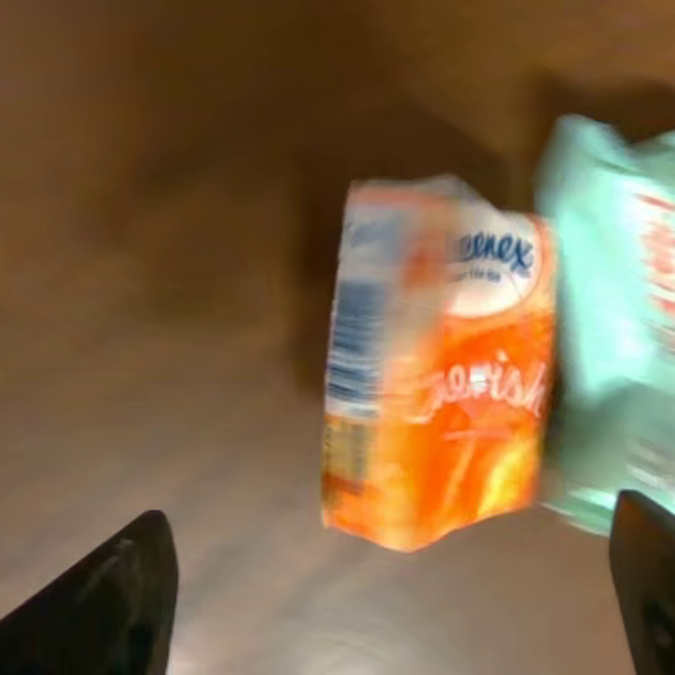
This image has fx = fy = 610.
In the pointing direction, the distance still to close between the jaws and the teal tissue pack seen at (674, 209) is 3.2 in.
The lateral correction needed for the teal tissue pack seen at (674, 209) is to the right.
